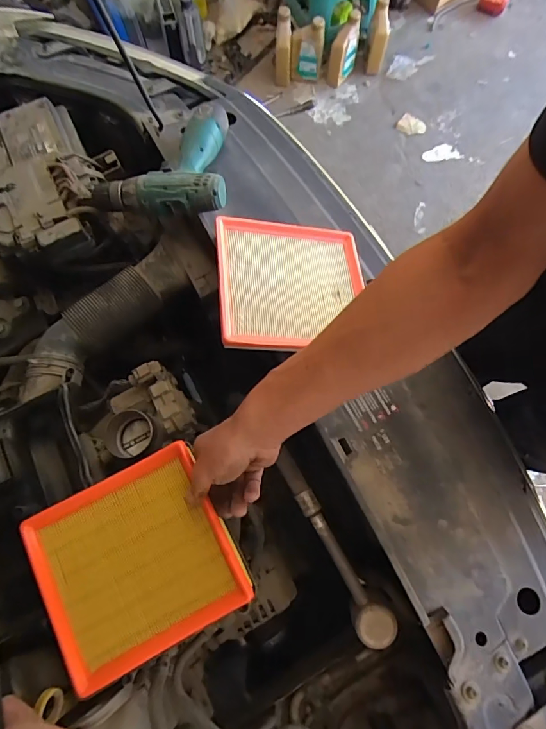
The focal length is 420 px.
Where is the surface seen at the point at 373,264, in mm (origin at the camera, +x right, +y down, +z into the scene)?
(154, -153, 643)

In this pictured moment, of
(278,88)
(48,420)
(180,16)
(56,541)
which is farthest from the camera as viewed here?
(278,88)

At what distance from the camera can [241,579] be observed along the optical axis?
462mm

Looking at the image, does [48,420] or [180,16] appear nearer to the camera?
[48,420]

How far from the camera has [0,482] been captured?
1.607ft

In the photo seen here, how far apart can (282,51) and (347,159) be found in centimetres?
46.8

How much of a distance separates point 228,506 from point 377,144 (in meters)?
1.598

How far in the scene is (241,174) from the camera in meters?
0.666

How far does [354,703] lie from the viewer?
0.676 m

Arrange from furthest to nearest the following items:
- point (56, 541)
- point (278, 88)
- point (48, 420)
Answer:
point (278, 88) → point (48, 420) → point (56, 541)

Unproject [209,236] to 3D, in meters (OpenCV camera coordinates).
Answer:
(-0.092, -0.184, 0.604)

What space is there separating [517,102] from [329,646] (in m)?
1.972

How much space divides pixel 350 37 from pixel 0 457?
1796mm

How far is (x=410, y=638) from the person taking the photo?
71.6cm

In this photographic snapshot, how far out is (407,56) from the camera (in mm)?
1730

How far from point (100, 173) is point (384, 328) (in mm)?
546

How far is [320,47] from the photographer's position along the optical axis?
1.592 metres

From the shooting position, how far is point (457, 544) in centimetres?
51.9

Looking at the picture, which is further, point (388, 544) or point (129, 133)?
point (129, 133)

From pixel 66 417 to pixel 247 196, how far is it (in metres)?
0.413

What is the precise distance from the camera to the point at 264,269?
569 mm

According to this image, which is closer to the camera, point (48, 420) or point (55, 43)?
point (48, 420)

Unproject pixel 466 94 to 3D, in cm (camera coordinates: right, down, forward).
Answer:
(77.8, -108.4, 168.1)
